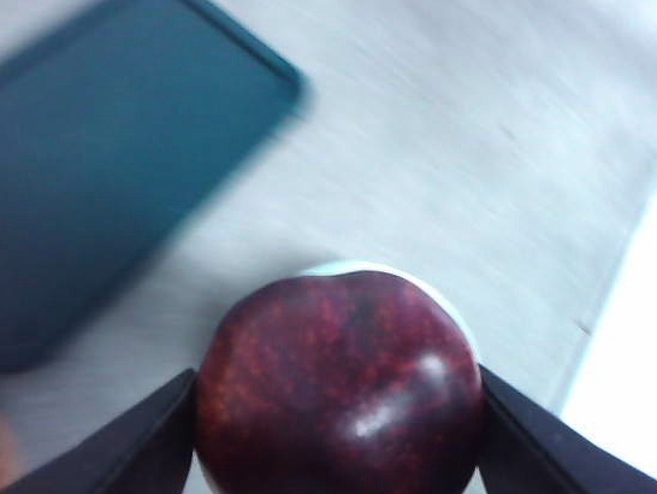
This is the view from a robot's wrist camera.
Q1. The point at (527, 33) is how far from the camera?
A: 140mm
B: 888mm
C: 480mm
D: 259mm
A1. C

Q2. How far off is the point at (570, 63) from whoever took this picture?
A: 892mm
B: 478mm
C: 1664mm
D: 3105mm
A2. B

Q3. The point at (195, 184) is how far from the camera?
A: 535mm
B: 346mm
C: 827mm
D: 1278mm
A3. B

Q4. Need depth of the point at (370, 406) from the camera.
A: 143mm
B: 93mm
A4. B

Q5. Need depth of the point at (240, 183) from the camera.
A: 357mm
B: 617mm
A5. A

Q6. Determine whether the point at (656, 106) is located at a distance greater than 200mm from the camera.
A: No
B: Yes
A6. B

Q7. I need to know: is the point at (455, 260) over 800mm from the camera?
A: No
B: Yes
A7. A

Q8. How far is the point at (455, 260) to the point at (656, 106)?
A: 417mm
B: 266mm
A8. B

